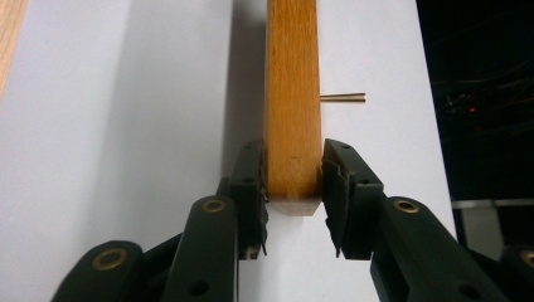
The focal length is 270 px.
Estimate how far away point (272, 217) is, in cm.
19.8
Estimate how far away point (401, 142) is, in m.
0.349
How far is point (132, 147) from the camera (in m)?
0.148
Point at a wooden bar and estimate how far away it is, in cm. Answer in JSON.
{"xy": [291, 68], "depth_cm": 11.0}
